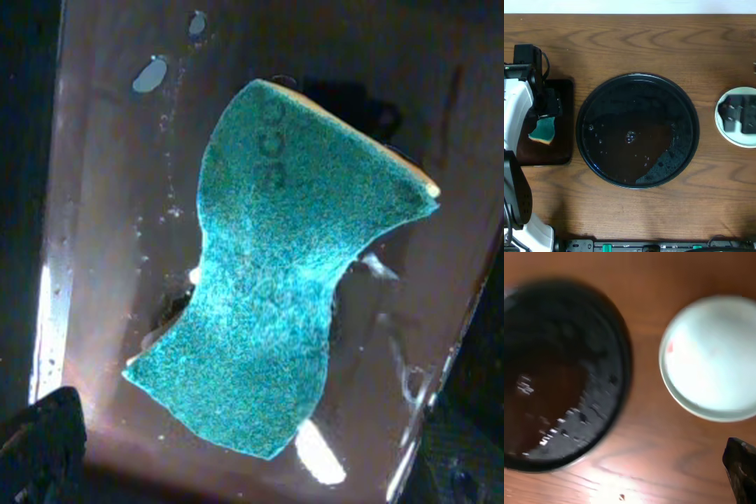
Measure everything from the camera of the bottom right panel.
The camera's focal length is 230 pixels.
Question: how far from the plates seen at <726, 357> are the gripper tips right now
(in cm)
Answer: Approx. 33.5 cm

